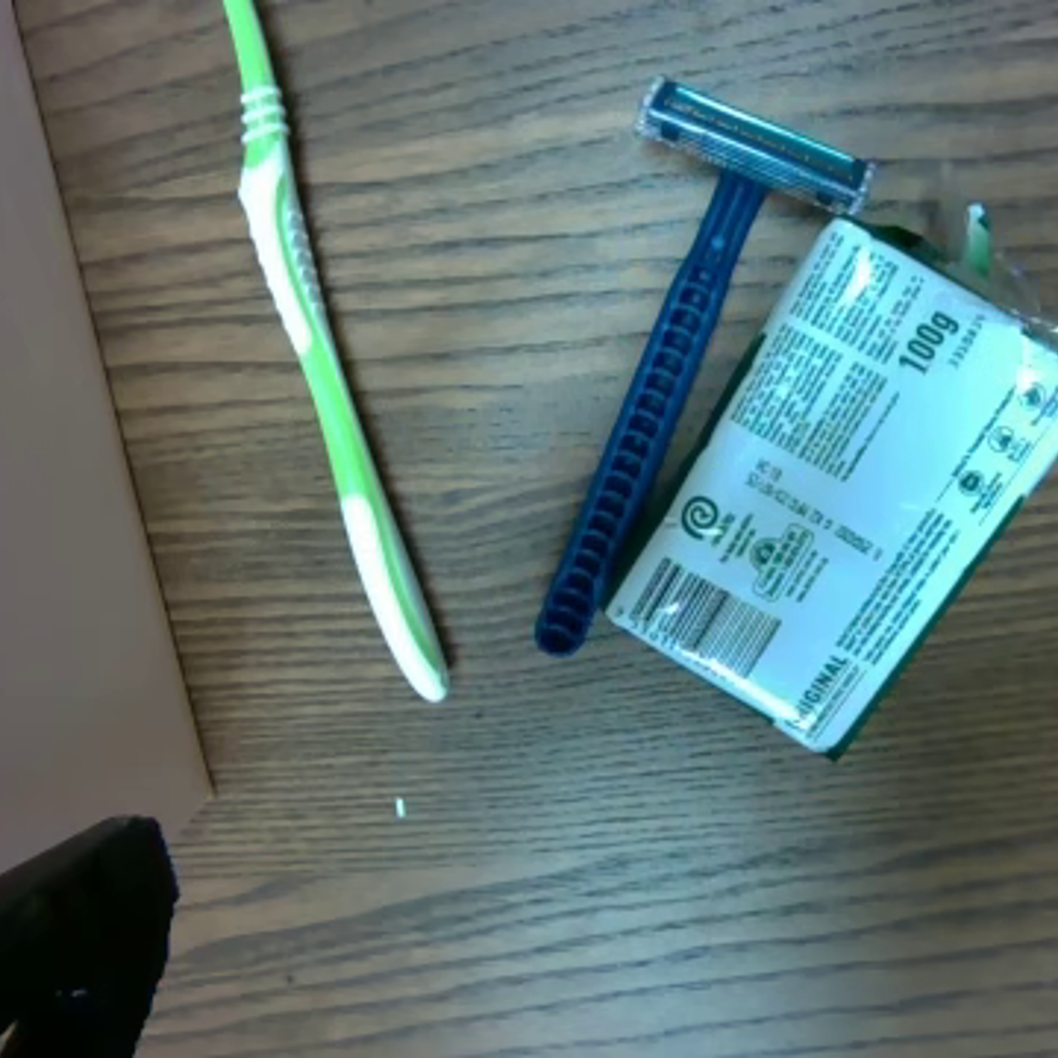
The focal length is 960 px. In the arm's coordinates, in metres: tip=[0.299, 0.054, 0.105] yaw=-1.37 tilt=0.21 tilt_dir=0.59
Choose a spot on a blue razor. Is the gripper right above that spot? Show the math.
Blue razor: at (765, 157)
Going straight down, the gripper lands at: (649, 600)
Offset right in the image ≈ 0.019 m
Offset up in the image ≈ 0.081 m
Image right, in the arm's axes = (cos(yaw), sin(yaw)) = (cos(-1.37), sin(-1.37)) = (0.199, -0.980)
Image up, in the arm's axes = (-sin(yaw), cos(yaw)) = (0.980, 0.199)
Move = offset right × image right + offset up × image up = 0.019 × (0.199, -0.980) + 0.081 × (0.980, 0.199) = (0.083, -0.003) m
Goal = tip + move = (0.299, 0.054) + (0.083, -0.003) = (0.382, 0.051) m
Distance to move = √(0.083² + (-0.003)²) = 0.083 m
Lined up (within 0.02 m)? 0.083 ≥ 0.02, so no
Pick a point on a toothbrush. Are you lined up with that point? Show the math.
Toothbrush: at (268, 180)
Going straight down, the gripper lands at: (649, 600)
Offset right in the image ≈ -0.078 m
Offset up in the image ≈ 0.079 m
Image right, in the arm's axes = (cos(yaw), sin(yaw)) = (cos(-1.37), sin(-1.37)) = (0.199, -0.980)
Image up, in the arm's axes = (-sin(yaw), cos(yaw)) = (0.980, 0.199)
Move = offset right × image right + offset up × image up = -0.078 × (0.199, -0.980) + 0.079 × (0.980, 0.199) = (0.062, 0.092) m
Goal = tip + move = (0.299, 0.054) + (0.062, 0.092) = (0.361, 0.146) m
Distance to move = √(0.062² + 0.092²) = 0.111 m
Lined up (within 0.02 m)? 0.111 ≥ 0.02, so no
